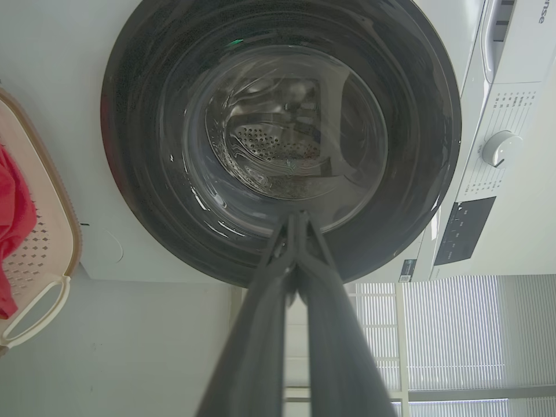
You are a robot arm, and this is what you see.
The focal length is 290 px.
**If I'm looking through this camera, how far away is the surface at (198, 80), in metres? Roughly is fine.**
The surface at (198, 80) sits about 0.38 m away.

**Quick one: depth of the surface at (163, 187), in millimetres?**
The camera is 437 mm from the surface at (163, 187).

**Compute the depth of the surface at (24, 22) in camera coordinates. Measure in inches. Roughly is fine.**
The depth is 15 in.

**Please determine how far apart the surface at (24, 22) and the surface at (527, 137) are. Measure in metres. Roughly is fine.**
roughly 0.74 m

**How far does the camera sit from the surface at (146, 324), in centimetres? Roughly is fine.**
The depth is 93 cm.

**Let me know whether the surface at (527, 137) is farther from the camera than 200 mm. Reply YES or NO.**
YES

